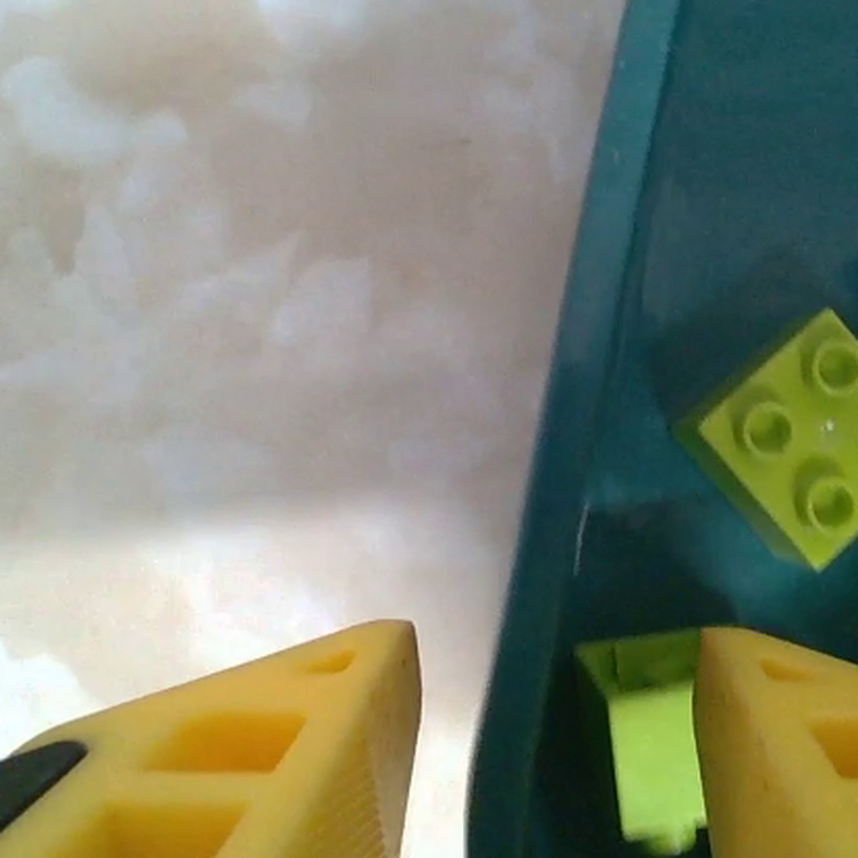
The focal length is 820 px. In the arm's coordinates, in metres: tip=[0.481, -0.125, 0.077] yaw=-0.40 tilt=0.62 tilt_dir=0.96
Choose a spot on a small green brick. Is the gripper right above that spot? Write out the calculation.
Small green brick: pixel (645, 744)
Where the gripper would land: (514, 600)
Gap right in the image ≈ 0.015 m
Gap up in the image ≈ -0.015 m
Image right, in the arm's axes = (cos(yaw), sin(yaw)) = (cos(-0.40), sin(-0.40)) = (0.921, -0.389)
Image up, in the arm's axes = (-sin(yaw), cos(yaw)) = (0.389, 0.921)
Move = gap right · image right + gap up · image up = 0.015 · (0.921, -0.389) + (-0.015) · (0.389, 0.921) = (0.008, -0.020) m
Goal = tip + move = (0.481, -0.125) + (0.008, -0.020) = (0.489, -0.145) m
Length of the move = √(0.008² + (-0.020)²) = 0.022 m
Lined up (within 0.02 m)? 0.022 ≥ 0.02, so no
